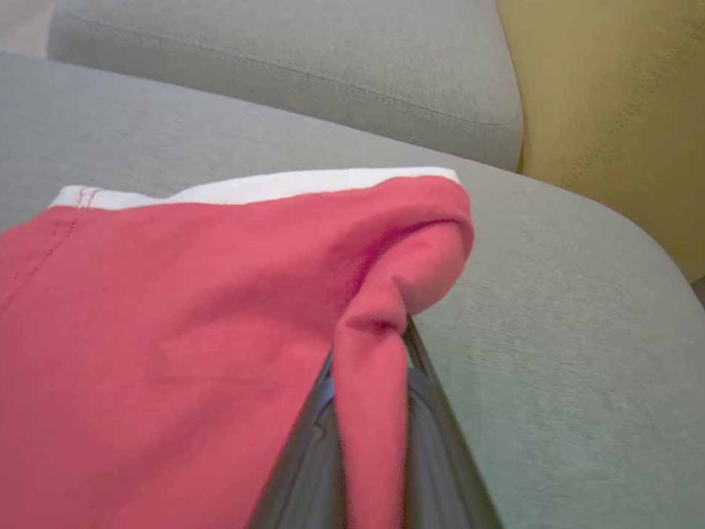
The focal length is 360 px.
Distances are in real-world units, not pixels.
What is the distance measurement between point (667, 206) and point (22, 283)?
54.5 centimetres

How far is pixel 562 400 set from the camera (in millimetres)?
174

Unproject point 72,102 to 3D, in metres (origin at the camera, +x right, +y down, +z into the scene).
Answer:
(-0.172, -0.099, 0.234)

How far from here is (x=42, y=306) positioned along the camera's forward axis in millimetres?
133

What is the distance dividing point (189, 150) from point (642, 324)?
31.6cm

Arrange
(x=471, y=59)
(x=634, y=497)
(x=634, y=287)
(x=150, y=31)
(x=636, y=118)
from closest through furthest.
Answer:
(x=634, y=497) < (x=634, y=287) < (x=636, y=118) < (x=150, y=31) < (x=471, y=59)

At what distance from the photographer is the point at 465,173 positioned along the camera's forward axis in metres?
0.297

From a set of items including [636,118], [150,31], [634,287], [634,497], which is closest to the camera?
[634,497]

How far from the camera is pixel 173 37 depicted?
39.2 cm

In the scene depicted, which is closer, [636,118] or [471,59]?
[636,118]

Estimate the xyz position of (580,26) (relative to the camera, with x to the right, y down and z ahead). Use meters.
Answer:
(0.252, -0.264, 0.397)

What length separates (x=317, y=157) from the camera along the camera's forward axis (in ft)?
0.836

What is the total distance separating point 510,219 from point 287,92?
0.280 m

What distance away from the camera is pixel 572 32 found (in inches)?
16.14

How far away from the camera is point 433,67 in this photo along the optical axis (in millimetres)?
441

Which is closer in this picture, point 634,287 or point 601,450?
point 601,450

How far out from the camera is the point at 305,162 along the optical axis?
0.247 metres

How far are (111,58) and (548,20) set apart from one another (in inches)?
20.55

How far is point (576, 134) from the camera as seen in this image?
38.7 cm

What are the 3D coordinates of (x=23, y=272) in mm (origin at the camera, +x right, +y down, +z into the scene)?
(-125, 3, 141)

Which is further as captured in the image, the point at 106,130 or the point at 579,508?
the point at 106,130

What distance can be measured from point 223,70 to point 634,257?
43.5 centimetres

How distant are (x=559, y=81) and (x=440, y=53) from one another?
0.147 m
